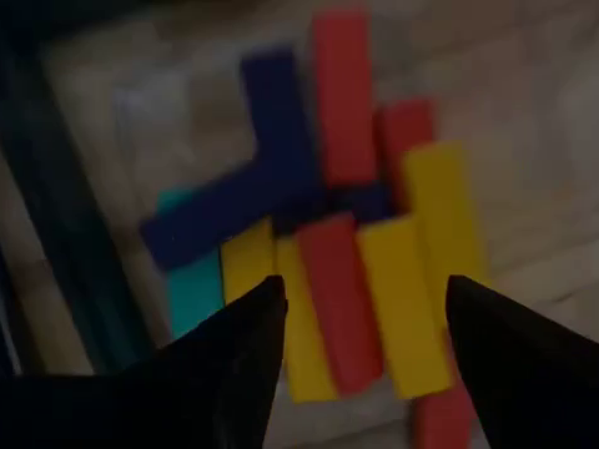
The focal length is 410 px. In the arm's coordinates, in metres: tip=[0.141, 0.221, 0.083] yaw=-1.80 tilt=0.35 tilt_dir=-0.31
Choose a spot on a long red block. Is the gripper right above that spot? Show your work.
Long red block: at (327, 241)
Spot straight below the gripper: (355, 274)
Error right in the image ≈ -0.012 m
Error up in the image ≈ 0.015 m
Image right, in the arm's axes = (cos(yaw), sin(yaw)) = (cos(-1.80), sin(-1.80)) = (-0.227, -0.974)
Image up, in the arm's axes = (-sin(yaw), cos(yaw)) = (0.974, -0.227)
Move = error right × image right + error up × image up = -0.012 × (-0.227, -0.974) + 0.015 × (0.974, -0.227) = (0.017, 0.008) m
Target = tip + move = (0.141, 0.221) + (0.017, 0.008) = (0.158, 0.229) m
Length of the move = √(0.017² + 0.008²) = 0.019 m
Lined up (within 0.02 m)? 0.019 < 0.02, so yes
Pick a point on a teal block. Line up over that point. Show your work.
Teal block: at (195, 280)
Spot straight below the gripper: (355, 274)
Error right in the image ≈ -0.071 m
Error up in the image ≈ -0.003 m
Image right, in the arm's axes = (cos(yaw), sin(yaw)) = (cos(-1.80), sin(-1.80)) = (-0.227, -0.974)
Image up, in the arm's axes = (-sin(yaw), cos(yaw)) = (0.974, -0.227)
Move = error right × image right + error up × image up = -0.071 × (-0.227, -0.974) + (-0.003) × (0.974, -0.227) = (0.013, 0.070) m
Target = tip + move = (0.141, 0.221) + (0.013, 0.070) = (0.154, 0.291) m
Length of the move = √(0.013² + 0.070²) = 0.071 m
Lined up already (within 0.02 m)? 0.071 ≥ 0.02, so no
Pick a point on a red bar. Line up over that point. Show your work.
Red bar: at (341, 38)
Spot straight below the gripper: (355, 274)
Error right in the image ≈ -0.006 m
Error up in the image ≈ 0.103 m
Image right, in the arm's axes = (cos(yaw), sin(yaw)) = (cos(-1.80), sin(-1.80)) = (-0.227, -0.974)
Image up, in the arm's axes = (-sin(yaw), cos(yaw)) = (0.974, -0.227)
Move = error right × image right + error up × image up = -0.006 × (-0.227, -0.974) + 0.103 × (0.974, -0.227) = (0.102, -0.018) m
Target = tip + move = (0.141, 0.221) + (0.102, -0.018) = (0.243, 0.203) m
Length of the move = √(0.102² + (-0.018)²) = 0.104 m
Lined up already (within 0.02 m)? 0.104 ≥ 0.02, so no
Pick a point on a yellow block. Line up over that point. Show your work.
Yellow block: at (411, 332)
Spot straight below the gripper: (355, 274)
Error right in the image ≈ 0.023 m
Error up in the image ≈ -0.024 m
Image right, in the arm's axes = (cos(yaw), sin(yaw)) = (cos(-1.80), sin(-1.80)) = (-0.227, -0.974)
Image up, in the arm's axes = (-sin(yaw), cos(yaw)) = (0.974, -0.227)
Move = error right × image right + error up × image up = 0.023 × (-0.227, -0.974) + (-0.024) × (0.974, -0.227) = (-0.029, -0.017) m
Target = tip + move = (0.141, 0.221) + (-0.029, -0.017) = (0.112, 0.204) m
Length of the move = √((-0.029)² + (-0.017)²) = 0.034 m
Lined up already (within 0.02 m)? 0.034 ≥ 0.02, so no
